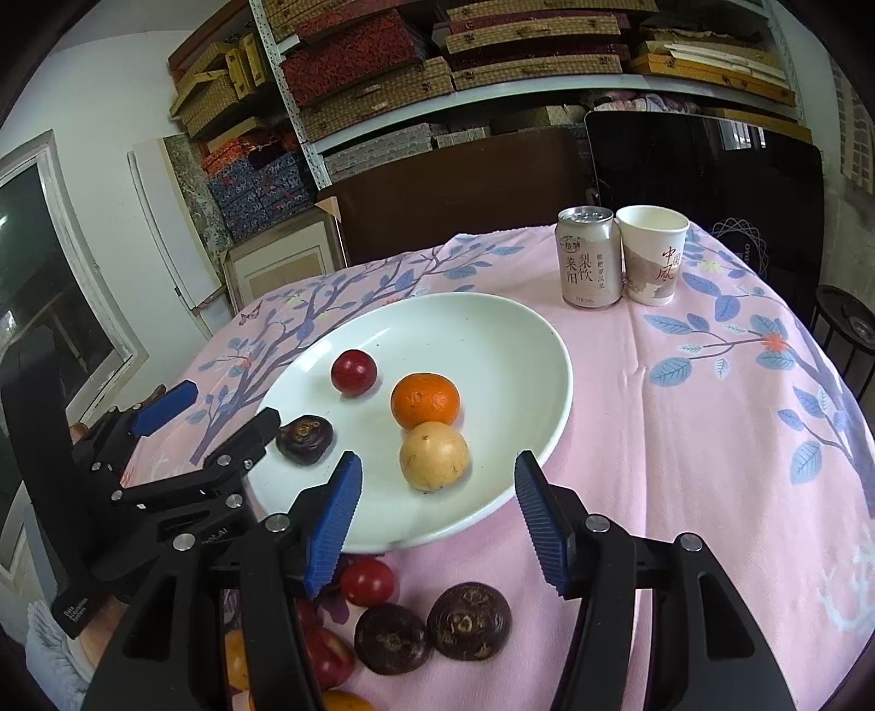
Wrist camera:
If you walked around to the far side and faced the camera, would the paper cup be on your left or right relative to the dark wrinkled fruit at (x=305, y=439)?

Left

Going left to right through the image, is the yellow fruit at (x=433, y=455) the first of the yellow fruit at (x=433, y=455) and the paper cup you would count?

Yes

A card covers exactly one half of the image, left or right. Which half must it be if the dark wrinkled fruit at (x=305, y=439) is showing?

Right

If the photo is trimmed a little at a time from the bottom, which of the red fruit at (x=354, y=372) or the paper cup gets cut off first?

The red fruit

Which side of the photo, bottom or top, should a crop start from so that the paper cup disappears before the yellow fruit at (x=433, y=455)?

Top

